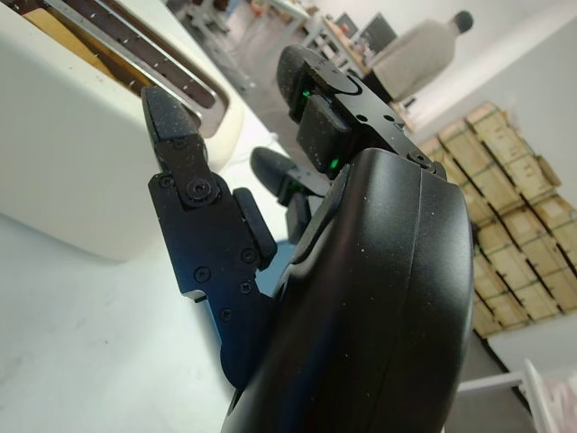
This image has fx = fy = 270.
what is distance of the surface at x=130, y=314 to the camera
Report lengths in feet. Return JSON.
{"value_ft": 0.8}
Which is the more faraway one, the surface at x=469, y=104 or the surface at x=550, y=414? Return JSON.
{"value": "surface at x=469, y=104"}
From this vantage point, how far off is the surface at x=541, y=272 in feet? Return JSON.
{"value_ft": 9.0}
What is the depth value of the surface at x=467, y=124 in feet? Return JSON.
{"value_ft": 8.8}
